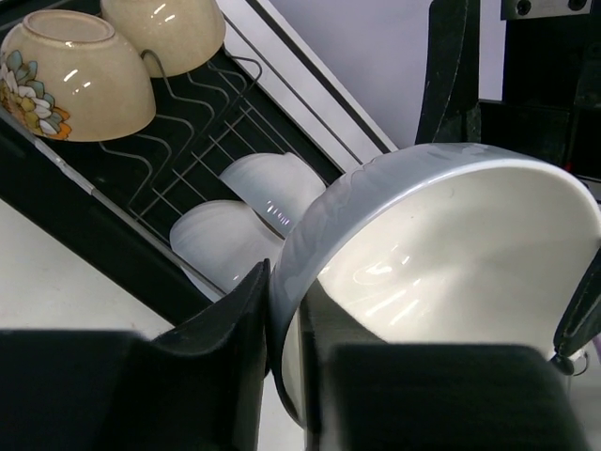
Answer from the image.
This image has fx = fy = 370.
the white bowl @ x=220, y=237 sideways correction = Left 5.8 cm.
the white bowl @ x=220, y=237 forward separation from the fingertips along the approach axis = 9.7 cm.
